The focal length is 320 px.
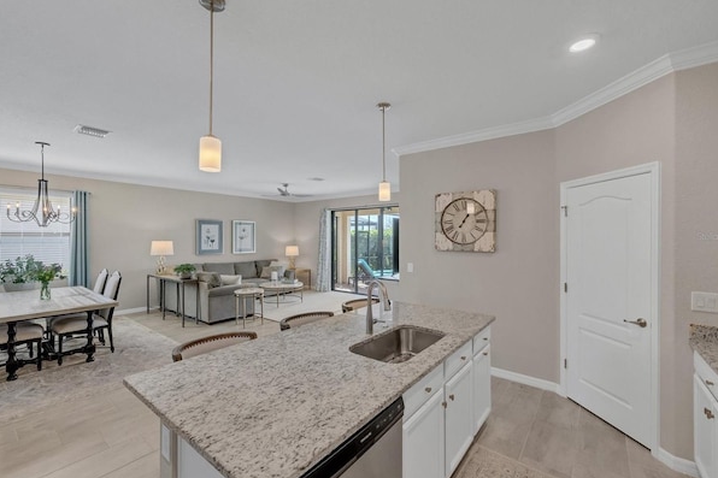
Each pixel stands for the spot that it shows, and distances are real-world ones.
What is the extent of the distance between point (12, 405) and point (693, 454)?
525 centimetres

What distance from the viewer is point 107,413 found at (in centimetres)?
275

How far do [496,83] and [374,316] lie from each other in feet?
6.69

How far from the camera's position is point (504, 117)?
10.2 feet

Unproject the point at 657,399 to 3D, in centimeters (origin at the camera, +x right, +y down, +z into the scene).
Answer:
(204, 110, 225)

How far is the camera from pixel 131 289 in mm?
6338

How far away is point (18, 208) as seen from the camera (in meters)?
4.81

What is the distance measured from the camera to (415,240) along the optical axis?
4.03m

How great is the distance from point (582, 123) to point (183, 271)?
20.7ft

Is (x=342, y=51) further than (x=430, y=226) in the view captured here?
No

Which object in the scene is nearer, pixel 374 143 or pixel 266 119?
pixel 266 119

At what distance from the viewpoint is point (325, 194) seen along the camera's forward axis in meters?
8.76

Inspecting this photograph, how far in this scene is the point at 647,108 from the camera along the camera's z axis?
2.31m

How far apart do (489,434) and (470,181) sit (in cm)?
242

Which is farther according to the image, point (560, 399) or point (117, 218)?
point (117, 218)

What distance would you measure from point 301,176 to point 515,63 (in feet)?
14.9

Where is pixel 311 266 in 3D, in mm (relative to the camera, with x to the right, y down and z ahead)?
(-1404, 808, 9440)

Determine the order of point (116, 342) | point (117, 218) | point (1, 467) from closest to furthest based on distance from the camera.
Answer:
point (1, 467), point (116, 342), point (117, 218)

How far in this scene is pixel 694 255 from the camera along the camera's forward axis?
2.07 meters

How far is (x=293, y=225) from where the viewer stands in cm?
984

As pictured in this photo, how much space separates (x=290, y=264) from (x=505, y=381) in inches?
282

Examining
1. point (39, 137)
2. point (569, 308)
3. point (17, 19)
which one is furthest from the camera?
point (39, 137)

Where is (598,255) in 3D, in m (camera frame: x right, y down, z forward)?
(1.97, 0.14, 2.69)
